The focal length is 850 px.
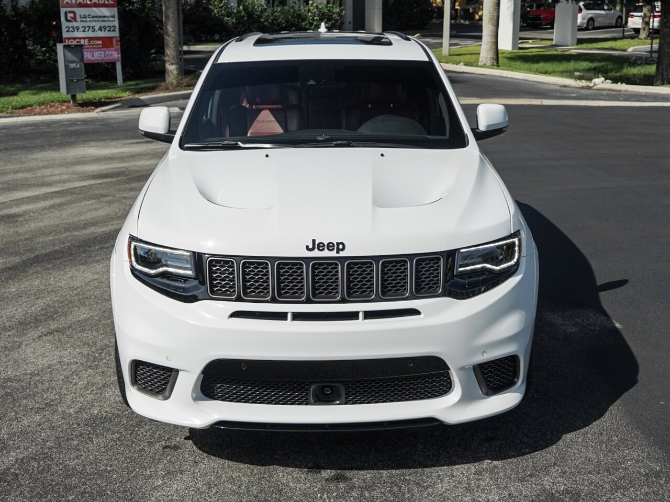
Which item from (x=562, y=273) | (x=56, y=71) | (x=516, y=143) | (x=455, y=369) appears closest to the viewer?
(x=455, y=369)

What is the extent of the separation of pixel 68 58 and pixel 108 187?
1013 cm

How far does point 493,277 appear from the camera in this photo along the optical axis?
362cm

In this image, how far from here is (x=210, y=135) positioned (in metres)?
4.93

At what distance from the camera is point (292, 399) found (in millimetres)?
3516

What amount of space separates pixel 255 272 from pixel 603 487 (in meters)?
1.73

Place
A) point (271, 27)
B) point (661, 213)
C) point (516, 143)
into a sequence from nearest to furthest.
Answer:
point (661, 213)
point (516, 143)
point (271, 27)

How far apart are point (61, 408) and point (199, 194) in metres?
1.42

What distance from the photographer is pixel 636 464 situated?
12.5 ft

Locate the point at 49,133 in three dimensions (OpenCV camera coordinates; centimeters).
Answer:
(-518, -214, 1552)

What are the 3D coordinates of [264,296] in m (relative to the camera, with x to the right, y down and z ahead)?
(-0.29, 0.19, 3.49)

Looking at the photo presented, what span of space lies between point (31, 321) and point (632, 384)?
150 inches

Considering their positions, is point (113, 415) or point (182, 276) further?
point (113, 415)

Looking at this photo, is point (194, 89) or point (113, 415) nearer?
point (113, 415)

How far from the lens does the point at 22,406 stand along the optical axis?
444 centimetres

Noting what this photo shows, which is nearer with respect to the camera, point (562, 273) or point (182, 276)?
point (182, 276)

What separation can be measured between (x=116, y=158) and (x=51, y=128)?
446cm

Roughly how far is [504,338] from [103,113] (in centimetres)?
1632

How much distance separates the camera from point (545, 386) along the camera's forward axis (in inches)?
182

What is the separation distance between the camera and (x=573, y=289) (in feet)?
20.8

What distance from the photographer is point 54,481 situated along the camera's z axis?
145 inches

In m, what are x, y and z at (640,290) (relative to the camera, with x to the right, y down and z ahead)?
(2.24, 0.29, 6.26)

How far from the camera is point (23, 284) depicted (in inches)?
258
